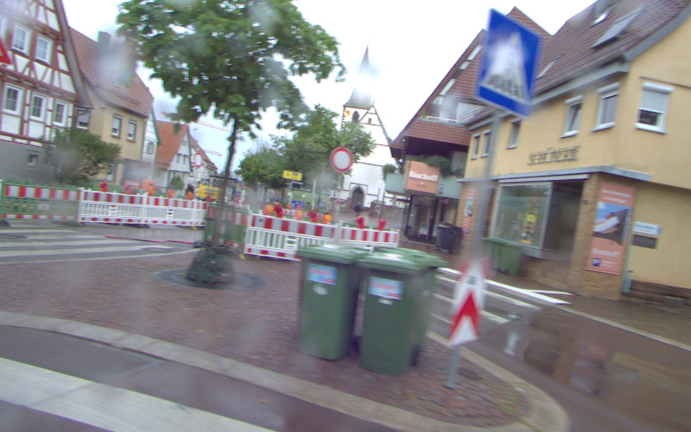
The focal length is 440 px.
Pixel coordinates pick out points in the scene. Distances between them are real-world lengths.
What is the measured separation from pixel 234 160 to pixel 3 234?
680cm

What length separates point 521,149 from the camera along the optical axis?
17.1m

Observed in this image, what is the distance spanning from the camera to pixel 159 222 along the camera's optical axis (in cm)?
1574

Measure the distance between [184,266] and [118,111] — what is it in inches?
957

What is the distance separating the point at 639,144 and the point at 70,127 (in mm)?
26227

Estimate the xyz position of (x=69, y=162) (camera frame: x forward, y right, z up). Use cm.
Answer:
(2098, -1286, 238)

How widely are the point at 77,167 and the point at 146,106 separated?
13.4 metres

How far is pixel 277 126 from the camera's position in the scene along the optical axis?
8444 mm

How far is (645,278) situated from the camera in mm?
12303

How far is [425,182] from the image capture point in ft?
84.7

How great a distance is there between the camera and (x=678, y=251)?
1234 cm

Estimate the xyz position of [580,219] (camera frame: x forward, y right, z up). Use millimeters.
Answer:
(14268, 7639, -112)

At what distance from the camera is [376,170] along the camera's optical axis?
75564 mm

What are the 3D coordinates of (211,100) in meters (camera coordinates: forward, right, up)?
(7.60, -2.27, 1.88)

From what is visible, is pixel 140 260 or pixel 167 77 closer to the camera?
pixel 167 77

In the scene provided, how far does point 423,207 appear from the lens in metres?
33.6

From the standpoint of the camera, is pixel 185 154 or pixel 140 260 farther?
pixel 185 154

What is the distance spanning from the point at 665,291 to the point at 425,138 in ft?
51.2

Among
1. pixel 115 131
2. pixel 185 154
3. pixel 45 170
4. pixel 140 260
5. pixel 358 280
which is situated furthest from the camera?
pixel 185 154

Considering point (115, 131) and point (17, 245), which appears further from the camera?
point (115, 131)

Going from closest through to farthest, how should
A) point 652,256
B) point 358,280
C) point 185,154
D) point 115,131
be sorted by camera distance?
point 358,280
point 652,256
point 115,131
point 185,154

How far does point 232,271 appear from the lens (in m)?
7.59

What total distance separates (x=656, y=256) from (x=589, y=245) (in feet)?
6.95
